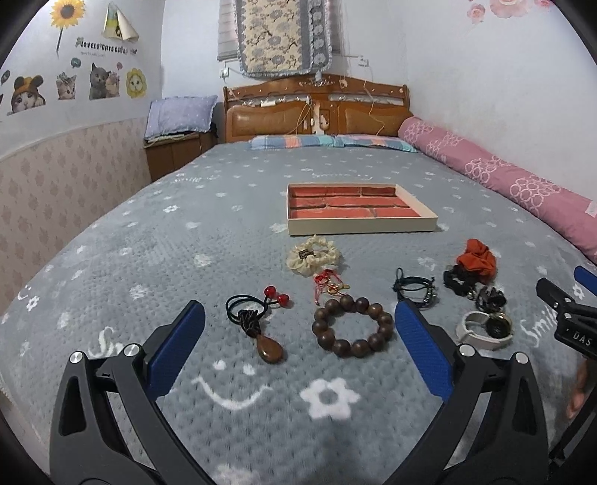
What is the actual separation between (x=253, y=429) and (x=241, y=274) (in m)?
0.23

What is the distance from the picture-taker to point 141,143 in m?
1.61

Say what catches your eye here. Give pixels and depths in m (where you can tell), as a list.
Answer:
- cream scrunchie (313, 256): 0.365 m
- grey bedspread (157, 239): 0.433 m
- red charm (328, 285): 0.319 m
- shallow tray (360, 226): 0.443 m
- wooden bead bracelet (353, 327)
- black cord (248, 321)

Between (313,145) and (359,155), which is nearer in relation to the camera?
(359,155)

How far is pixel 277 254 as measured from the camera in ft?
1.30

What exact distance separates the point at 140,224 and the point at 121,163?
144.6 cm

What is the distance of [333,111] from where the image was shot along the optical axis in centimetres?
184.3

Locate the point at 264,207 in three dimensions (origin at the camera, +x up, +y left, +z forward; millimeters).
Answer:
(76, 85, 577)

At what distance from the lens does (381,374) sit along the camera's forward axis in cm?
19.0

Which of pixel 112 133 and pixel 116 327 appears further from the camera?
pixel 112 133

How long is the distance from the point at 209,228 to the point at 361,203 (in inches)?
15.12

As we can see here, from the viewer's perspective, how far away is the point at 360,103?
183.9 cm

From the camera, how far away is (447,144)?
1228mm

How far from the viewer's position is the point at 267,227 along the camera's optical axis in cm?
48.3

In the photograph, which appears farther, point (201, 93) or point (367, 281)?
point (201, 93)

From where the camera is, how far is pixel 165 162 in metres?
1.75

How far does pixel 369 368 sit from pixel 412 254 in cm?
25.1

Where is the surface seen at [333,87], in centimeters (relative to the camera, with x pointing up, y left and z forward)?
(139.6, -32.1, 181.0)
